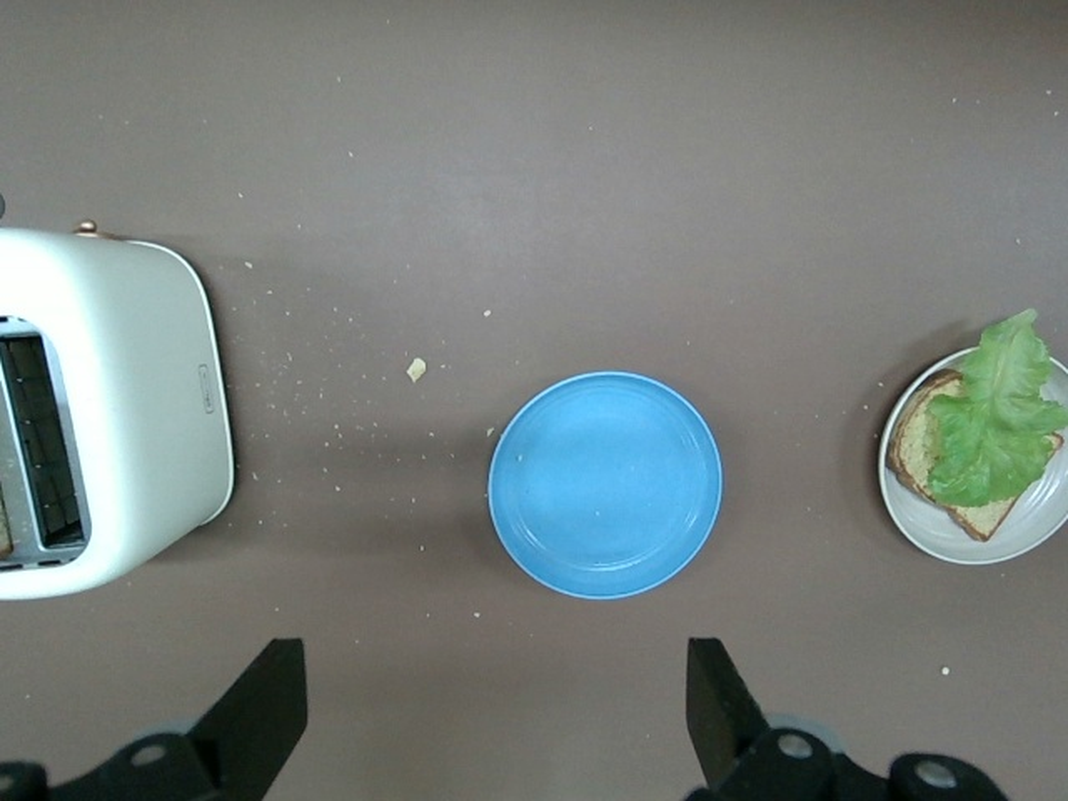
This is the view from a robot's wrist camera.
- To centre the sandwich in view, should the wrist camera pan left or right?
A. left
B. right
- B. right
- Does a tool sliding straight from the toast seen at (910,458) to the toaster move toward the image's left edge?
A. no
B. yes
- B. yes
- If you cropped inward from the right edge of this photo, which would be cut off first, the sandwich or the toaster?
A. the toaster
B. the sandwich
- B. the sandwich
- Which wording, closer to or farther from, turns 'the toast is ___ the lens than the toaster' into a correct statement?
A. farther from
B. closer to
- A. farther from
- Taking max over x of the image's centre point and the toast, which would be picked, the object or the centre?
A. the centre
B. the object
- B. the object
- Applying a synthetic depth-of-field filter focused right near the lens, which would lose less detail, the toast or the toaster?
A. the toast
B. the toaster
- B. the toaster
